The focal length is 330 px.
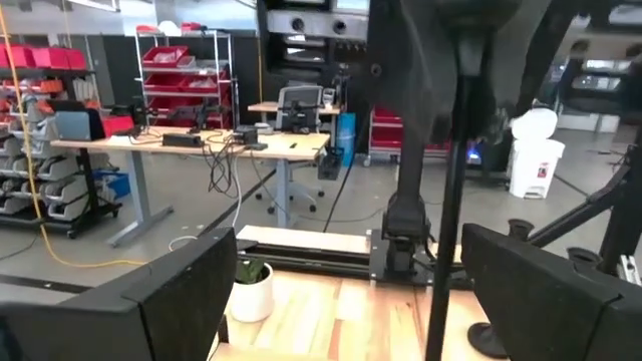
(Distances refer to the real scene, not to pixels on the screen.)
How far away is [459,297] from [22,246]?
2.986m

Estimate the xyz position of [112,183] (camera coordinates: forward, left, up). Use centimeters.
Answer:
(293.3, 192.0, 0.3)

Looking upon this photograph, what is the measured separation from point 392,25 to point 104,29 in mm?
5913

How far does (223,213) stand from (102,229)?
0.955 m

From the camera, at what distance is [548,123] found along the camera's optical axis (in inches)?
133.90

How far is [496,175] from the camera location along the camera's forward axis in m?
3.804

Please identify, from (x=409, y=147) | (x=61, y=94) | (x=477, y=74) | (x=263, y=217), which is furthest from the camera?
(x=263, y=217)

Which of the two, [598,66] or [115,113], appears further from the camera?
[115,113]

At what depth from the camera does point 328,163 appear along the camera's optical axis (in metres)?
2.169

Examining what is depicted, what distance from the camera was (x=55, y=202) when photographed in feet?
7.677

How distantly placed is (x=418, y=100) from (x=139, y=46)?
554.6 cm

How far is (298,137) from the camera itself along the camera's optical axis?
235.7cm

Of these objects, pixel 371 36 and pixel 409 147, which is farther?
pixel 409 147

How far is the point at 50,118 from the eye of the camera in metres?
2.123

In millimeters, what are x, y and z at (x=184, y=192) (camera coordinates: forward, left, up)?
(3471, 1496, -93)

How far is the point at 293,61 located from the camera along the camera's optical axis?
17.3 cm

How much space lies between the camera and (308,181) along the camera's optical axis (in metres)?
3.754

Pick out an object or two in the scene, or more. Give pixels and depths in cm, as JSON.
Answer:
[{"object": "desk", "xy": [191, 150], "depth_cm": 200.3}, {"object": "white waste bin", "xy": [530, 150], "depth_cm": 337.1}, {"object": "green plant", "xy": [251, 287], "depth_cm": 51.5}]
